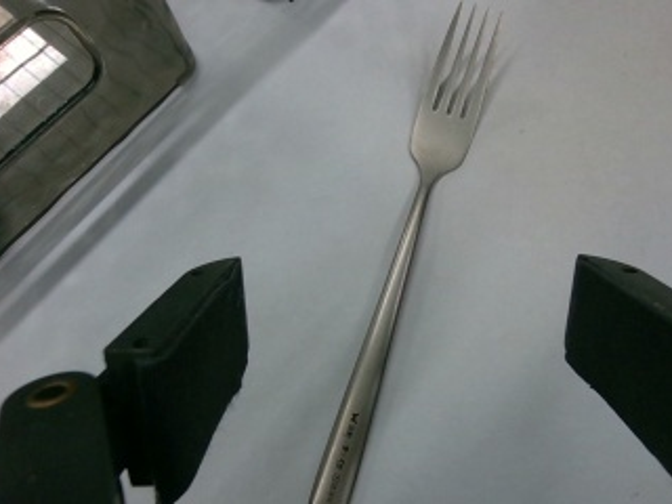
1. How big is the depth gap between the surface at 5,324 and the surface at 666,295?
Roughly 102 millimeters
2. quick q: the surface at 181,439 under 50 millimeters from the cam?
No
3. Distance of the surface at 255,259 from the lens?
Roughly 176 millimeters
4. Give the depth of the surface at 301,339 relative to the camera.
Roughly 166 millimeters
5. What distance separates the surface at 435,118 from the camera?
Roughly 185 millimeters
6. Measure the surface at 181,439 to the surface at 255,259, straight line.
Roughly 107 millimeters
7. Distance between the surface at 301,339 and the surface at 643,76 please
Roughly 179 millimeters
